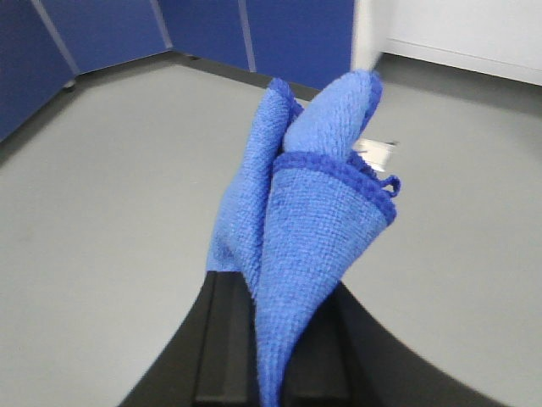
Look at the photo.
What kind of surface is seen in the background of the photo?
The background shows a smooth, plain grey surface.
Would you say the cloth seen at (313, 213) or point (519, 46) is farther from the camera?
point (519, 46)
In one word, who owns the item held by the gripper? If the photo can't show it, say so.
Unknown
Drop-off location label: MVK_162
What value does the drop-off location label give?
The drop-off location label is MVK_162.
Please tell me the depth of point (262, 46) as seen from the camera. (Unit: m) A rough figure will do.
1.5 metres
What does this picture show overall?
A dark gripper holds up a bunched blue cloth with darker blue edging above a plain grey surface, with blue and white panels behind.
